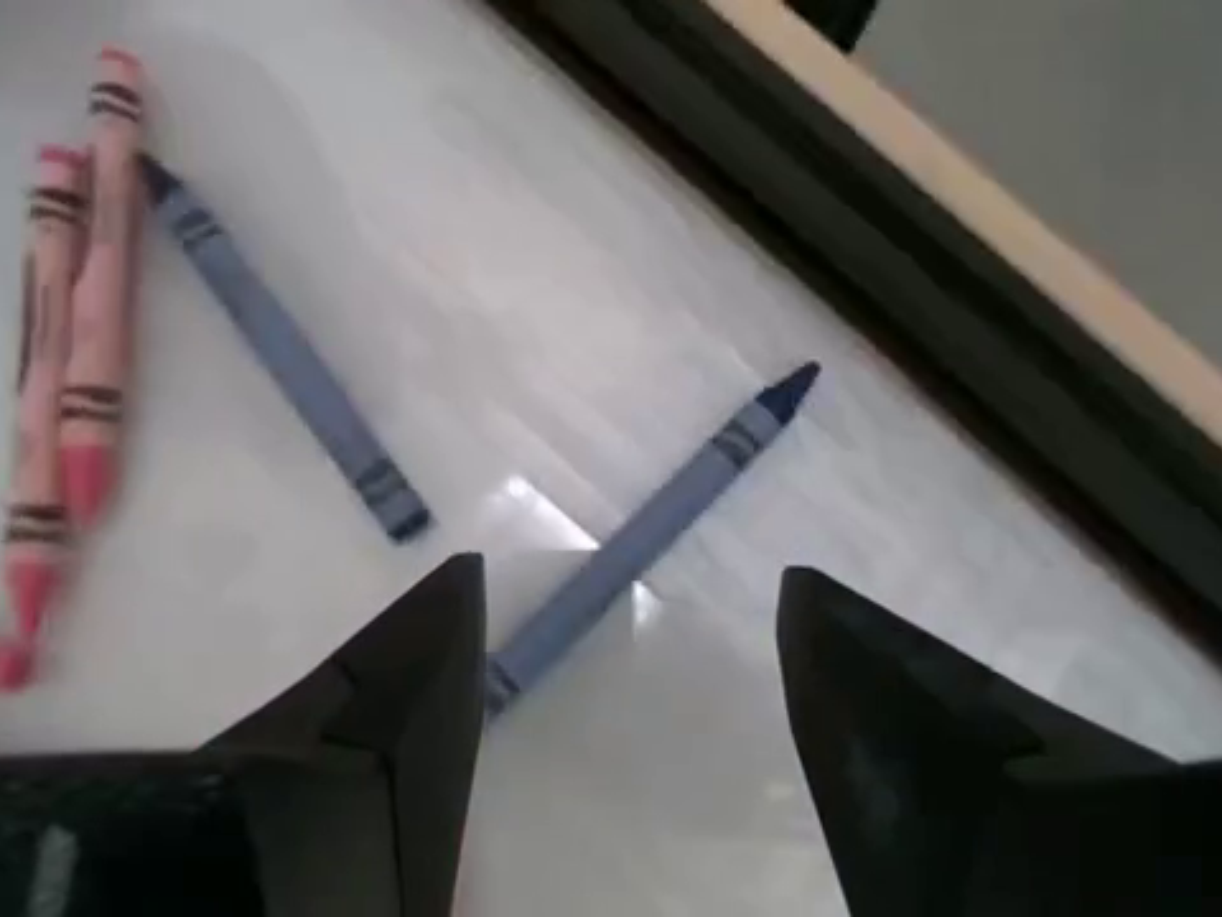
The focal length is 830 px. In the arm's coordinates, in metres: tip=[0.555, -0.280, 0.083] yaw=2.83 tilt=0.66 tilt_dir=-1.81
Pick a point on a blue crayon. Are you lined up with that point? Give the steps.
Blue crayon: pixel (642, 541)
Spot straight below the gripper: (618, 638)
Error right in the image ≈ 0.005 m
Error up in the image ≈ 0.017 m
Image right, in the arm's axes = (cos(yaw), sin(yaw)) = (cos(2.83), sin(2.83)) = (-0.952, 0.307)
Image up, in the arm's axes = (-sin(yaw), cos(yaw)) = (-0.307, -0.952)
Move = error right × image right + error up × image up = 0.005 × (-0.952, 0.307) + 0.017 × (-0.307, -0.952) = (-0.010, -0.015) m
New position = tip + move = (0.555, -0.280) + (-0.010, -0.015) = (0.545, -0.295) m
Distance to move = √((-0.010)² + (-0.015)²) = 0.018 m
Lined up (within 0.02 m)? 0.018 < 0.02, so yes
